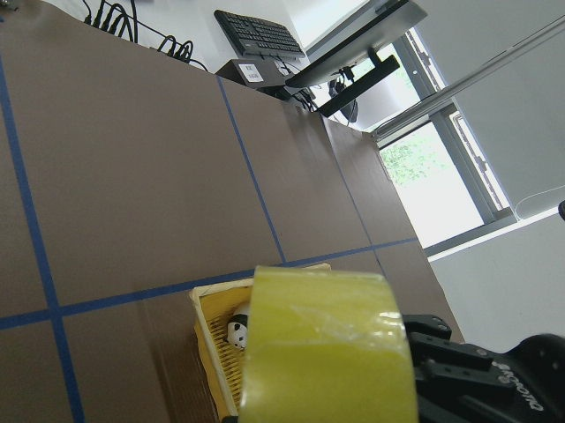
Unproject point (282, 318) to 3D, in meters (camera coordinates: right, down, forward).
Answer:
(0.000, 0.035, 0.134)

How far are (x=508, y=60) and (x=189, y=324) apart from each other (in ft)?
4.092

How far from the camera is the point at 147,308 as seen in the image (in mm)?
468

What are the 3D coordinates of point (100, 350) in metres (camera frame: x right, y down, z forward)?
(-0.181, 0.136, 0.406)

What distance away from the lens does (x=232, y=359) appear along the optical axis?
523mm

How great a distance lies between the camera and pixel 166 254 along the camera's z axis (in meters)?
0.523

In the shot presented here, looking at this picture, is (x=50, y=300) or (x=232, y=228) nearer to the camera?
(x=50, y=300)

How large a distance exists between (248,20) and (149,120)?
0.826 m

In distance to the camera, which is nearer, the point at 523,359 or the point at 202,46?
the point at 523,359

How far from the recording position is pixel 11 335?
1.155 ft

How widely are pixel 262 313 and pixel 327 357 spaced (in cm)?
2.6

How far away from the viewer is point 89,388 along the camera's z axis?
38.3cm

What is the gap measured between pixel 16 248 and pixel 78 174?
4.55 inches

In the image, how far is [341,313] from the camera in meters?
0.138

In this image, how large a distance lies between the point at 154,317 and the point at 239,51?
895 millimetres

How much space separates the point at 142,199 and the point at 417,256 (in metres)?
0.992

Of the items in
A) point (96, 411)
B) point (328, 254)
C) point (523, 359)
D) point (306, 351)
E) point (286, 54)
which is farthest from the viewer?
point (286, 54)

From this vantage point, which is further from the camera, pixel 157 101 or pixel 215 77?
pixel 215 77

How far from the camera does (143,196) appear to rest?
1.749 feet

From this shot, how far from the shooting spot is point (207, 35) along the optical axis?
106.2cm

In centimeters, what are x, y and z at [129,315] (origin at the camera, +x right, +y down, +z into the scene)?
(-16.7, 11.1, 44.7)

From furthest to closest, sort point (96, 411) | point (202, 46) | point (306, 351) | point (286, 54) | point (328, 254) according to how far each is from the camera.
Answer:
1. point (286, 54)
2. point (202, 46)
3. point (328, 254)
4. point (96, 411)
5. point (306, 351)

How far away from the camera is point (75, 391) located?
1.222ft
